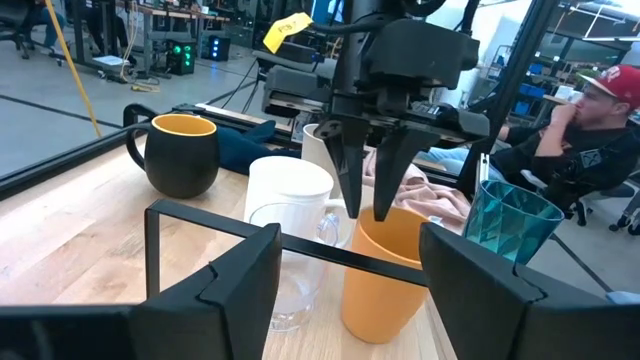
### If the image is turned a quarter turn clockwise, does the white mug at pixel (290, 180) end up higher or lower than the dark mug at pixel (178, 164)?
lower

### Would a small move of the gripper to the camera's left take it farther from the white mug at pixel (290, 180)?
no

